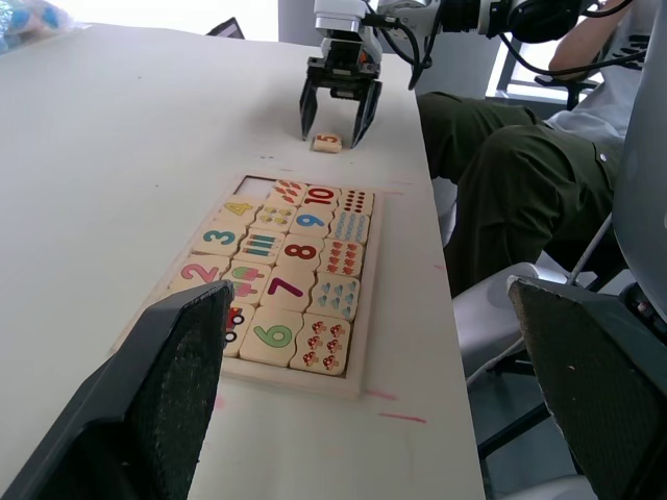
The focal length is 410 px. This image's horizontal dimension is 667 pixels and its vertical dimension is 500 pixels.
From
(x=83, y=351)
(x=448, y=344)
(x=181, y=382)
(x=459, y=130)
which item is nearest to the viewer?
(x=181, y=382)

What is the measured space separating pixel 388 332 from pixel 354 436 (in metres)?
0.067

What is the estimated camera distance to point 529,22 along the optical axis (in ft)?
1.344

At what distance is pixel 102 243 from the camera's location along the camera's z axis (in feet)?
0.901

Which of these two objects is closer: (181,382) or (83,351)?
(181,382)

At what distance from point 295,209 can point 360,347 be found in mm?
134

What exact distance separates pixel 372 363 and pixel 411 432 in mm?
41

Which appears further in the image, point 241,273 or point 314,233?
point 314,233

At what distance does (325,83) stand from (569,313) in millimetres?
401

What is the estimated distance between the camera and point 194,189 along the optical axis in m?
0.339

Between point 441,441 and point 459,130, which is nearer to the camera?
point 441,441

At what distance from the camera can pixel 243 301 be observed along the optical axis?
0.243 meters

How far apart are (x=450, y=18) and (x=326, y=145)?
191 millimetres

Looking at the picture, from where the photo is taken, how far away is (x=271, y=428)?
0.613 ft

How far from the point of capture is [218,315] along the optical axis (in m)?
0.094

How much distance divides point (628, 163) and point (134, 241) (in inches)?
12.76

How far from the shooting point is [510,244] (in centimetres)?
78.7

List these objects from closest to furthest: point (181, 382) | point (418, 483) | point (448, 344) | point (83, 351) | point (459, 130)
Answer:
point (181, 382) < point (418, 483) < point (83, 351) < point (448, 344) < point (459, 130)

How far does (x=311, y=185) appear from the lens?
353mm

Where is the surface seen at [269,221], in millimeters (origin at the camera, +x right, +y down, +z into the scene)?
(-49, -20, 308)

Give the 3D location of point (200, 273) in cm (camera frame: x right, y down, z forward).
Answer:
(-8.5, 1.6, 25.8)

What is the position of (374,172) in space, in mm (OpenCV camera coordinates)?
(37, -72, 392)

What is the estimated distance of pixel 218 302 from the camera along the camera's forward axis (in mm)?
95
